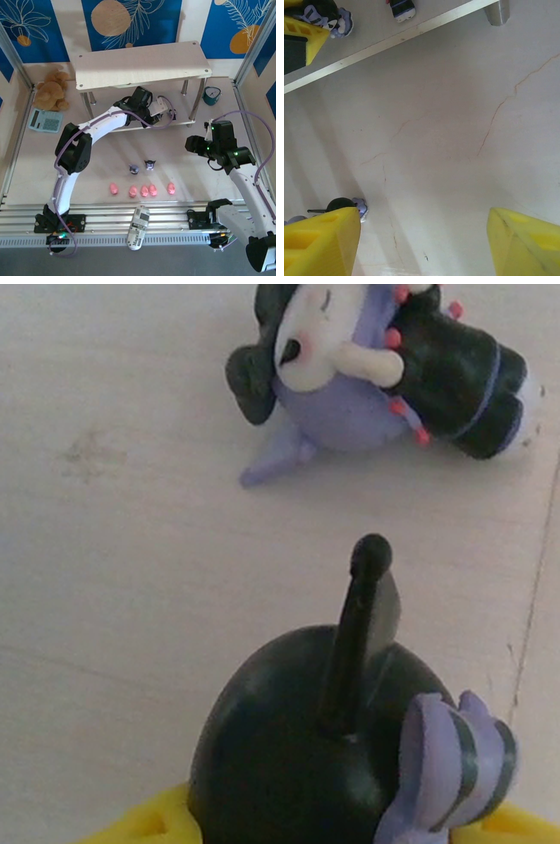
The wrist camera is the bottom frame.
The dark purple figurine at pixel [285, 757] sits 2.4 centimeters from the gripper's fingertips.
